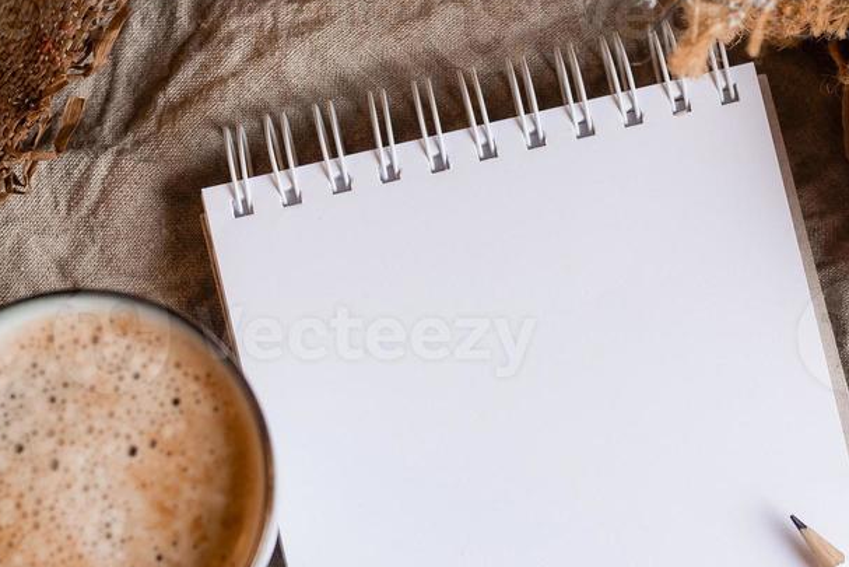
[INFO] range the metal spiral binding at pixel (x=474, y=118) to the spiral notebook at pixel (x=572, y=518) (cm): 10.8
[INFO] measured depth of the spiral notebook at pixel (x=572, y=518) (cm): 52.5
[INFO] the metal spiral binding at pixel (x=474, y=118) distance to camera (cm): 53.9
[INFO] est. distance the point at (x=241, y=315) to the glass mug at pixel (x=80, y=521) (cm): 8.0
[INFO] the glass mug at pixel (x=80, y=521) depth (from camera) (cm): 46.4
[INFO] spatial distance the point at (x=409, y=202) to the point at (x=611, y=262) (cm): 5.4
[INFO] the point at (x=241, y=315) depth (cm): 52.3
